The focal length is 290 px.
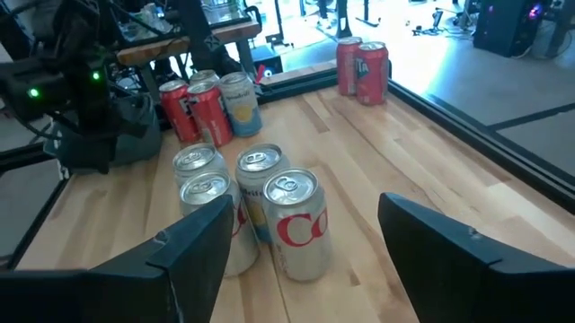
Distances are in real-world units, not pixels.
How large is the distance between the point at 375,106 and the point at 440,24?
3.05 meters

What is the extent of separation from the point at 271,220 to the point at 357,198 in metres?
0.18

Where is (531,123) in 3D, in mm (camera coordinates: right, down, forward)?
(1499, -223, 1766)

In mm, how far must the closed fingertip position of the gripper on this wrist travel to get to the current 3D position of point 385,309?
234

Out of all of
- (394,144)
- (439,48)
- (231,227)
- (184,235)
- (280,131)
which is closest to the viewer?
(184,235)

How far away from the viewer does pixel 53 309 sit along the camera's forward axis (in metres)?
0.04

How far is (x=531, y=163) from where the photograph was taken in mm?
382

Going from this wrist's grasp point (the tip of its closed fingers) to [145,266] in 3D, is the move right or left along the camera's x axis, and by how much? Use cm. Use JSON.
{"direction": "left", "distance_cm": 3.9}

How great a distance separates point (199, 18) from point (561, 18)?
2969mm

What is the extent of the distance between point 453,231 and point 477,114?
87.49 inches

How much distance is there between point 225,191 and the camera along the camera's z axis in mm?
283

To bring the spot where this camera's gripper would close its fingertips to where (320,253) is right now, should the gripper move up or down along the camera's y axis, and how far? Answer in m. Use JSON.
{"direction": "down", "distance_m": 0.074}

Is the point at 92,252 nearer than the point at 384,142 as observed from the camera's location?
Yes

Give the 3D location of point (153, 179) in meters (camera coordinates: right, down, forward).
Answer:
(-0.232, 0.035, 0.500)

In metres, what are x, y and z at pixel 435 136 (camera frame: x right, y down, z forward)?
(0.245, -0.038, 0.480)

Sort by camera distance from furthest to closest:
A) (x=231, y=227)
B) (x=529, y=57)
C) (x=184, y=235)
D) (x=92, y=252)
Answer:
(x=529, y=57), (x=92, y=252), (x=231, y=227), (x=184, y=235)

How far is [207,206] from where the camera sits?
0.09m

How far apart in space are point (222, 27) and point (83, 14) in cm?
63.0

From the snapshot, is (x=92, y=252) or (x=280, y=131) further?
(x=280, y=131)

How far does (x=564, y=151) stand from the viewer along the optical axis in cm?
154.5

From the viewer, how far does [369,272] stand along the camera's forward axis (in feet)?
1.04

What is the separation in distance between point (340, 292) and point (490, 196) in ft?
0.77

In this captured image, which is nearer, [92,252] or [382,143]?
[92,252]

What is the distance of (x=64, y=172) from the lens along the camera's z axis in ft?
1.81

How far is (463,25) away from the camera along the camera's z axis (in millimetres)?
2756

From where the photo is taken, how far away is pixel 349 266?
12.77 inches

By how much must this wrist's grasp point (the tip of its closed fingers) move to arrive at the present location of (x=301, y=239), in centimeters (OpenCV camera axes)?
(0.2, 5.4, 15.5)
